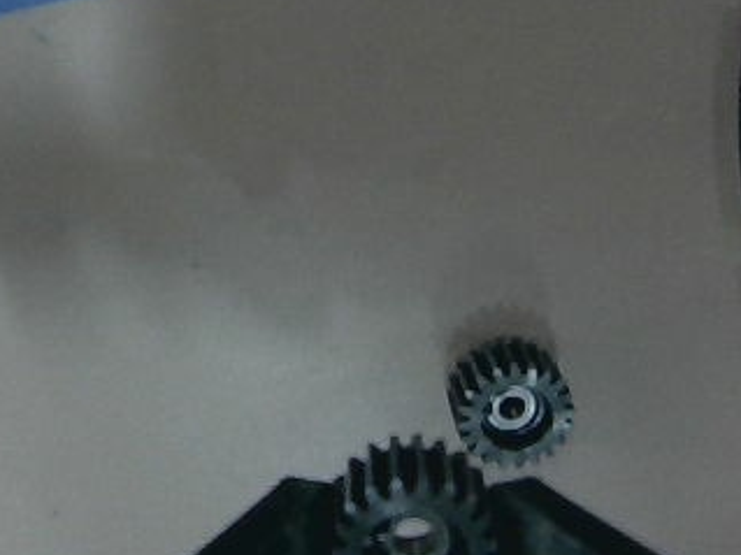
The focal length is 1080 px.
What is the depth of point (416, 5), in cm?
18.4
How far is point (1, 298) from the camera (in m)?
0.193
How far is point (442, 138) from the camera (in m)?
0.191
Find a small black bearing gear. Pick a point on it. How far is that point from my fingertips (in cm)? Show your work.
Where the fingertips would meet: at (403, 511), depth ≈ 16.0 cm
Small black bearing gear: at (414, 539), depth ≈ 13.2 cm
Ahead = object depth − fingertip depth = 13.2 − 16.0 = -2.8 cm
Right of the fingertips ≈ -0.1 cm
Down from the fingertips ≈ -0.7 cm
Distance = √(ahead² + right² + down²) = √((-2.8)² + (-0.1)² + (-0.7)²) = 2.9 cm
